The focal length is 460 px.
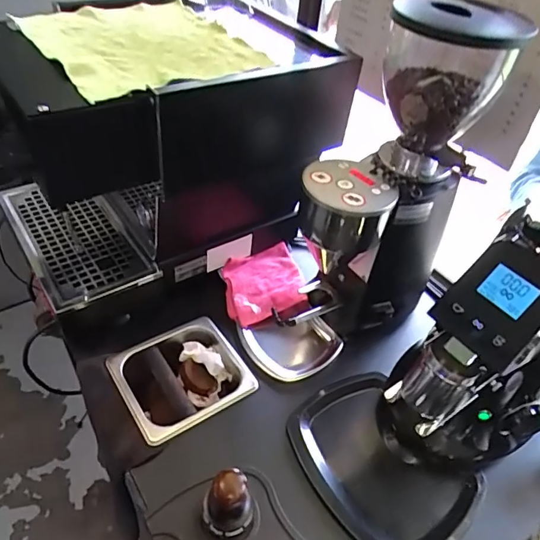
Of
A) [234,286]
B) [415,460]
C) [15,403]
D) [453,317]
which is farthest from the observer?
[15,403]

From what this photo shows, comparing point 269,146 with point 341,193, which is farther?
point 269,146

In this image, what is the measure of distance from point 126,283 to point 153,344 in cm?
11.0

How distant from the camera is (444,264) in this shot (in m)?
0.806

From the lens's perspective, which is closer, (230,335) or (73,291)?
(73,291)

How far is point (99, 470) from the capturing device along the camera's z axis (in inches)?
58.56

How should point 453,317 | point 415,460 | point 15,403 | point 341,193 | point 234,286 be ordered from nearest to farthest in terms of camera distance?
point 453,317 < point 341,193 < point 415,460 < point 234,286 < point 15,403

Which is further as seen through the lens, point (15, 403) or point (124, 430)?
point (15, 403)

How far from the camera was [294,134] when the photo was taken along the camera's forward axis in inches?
28.20

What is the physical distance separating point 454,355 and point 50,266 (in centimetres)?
58.0

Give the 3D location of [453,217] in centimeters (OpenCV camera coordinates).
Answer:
(30.3, -8.7, 76.6)

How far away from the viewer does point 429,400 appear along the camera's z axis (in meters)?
0.514

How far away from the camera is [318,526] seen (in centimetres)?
58.6

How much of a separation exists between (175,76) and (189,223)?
22.9cm

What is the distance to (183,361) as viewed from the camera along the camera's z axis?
2.451 ft

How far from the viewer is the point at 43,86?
531 millimetres

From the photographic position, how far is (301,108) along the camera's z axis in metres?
0.675

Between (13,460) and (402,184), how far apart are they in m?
1.499

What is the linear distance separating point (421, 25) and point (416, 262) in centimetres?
32.5

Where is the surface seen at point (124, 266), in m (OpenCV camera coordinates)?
(-0.224, -0.006, 0.717)

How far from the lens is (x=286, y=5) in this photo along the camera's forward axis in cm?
167.9

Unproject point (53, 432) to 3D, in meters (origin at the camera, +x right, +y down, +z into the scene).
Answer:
(-0.722, 0.542, 1.550)

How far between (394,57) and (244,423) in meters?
0.520
